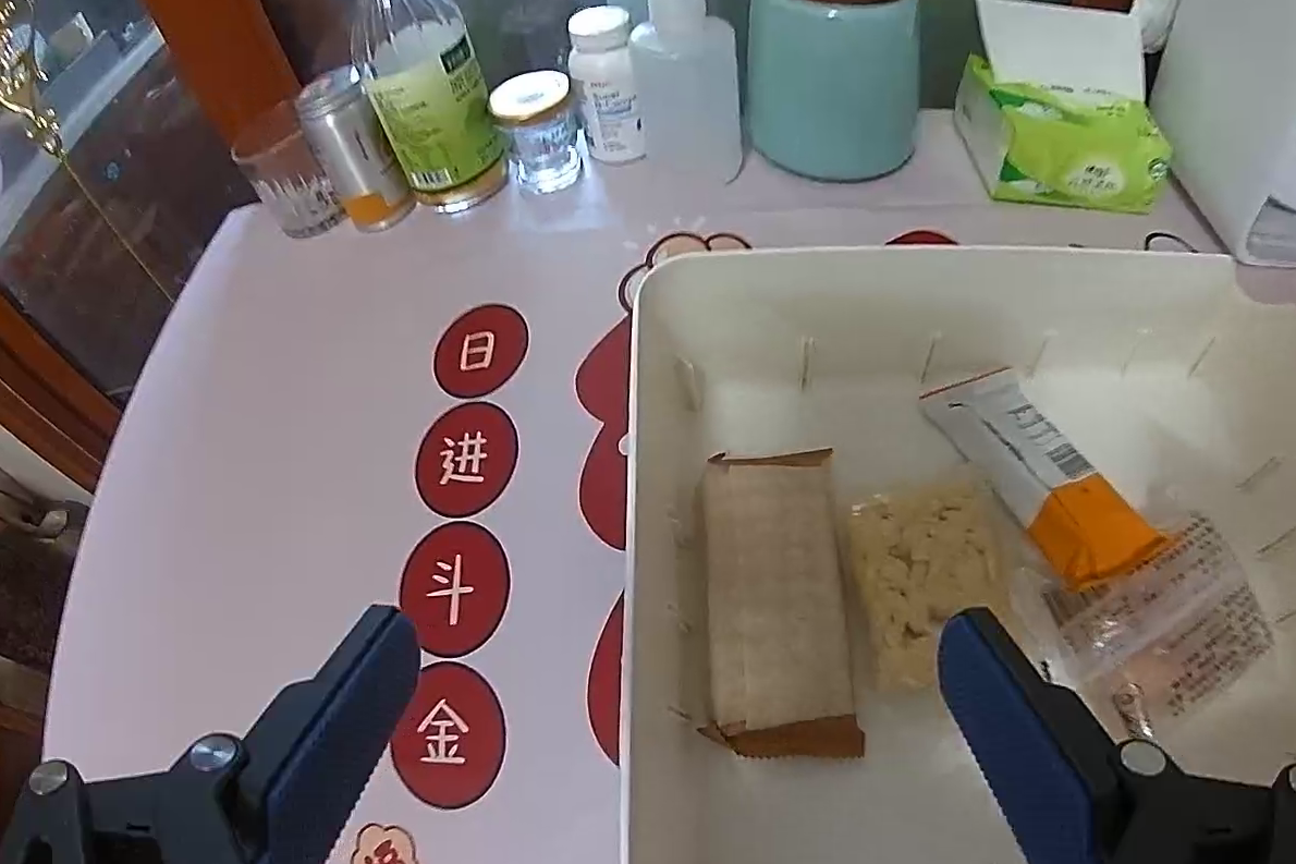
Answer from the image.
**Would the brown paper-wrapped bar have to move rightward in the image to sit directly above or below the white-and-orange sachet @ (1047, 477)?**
yes

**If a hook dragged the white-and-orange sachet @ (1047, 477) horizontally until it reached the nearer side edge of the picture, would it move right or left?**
right

